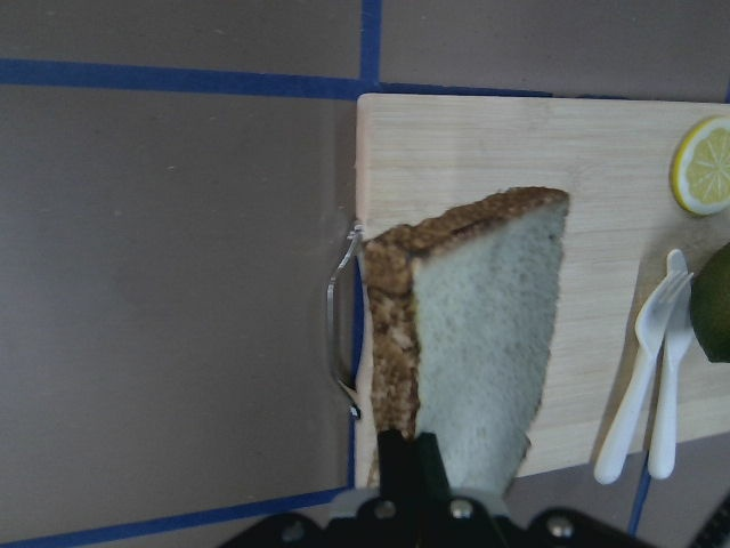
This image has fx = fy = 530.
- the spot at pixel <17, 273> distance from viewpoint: 238 mm.
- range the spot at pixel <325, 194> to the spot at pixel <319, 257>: 33 mm.
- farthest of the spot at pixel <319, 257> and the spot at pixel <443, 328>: The spot at pixel <319, 257>.
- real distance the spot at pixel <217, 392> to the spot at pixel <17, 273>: 110 mm.
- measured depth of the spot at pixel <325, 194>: 269 mm.
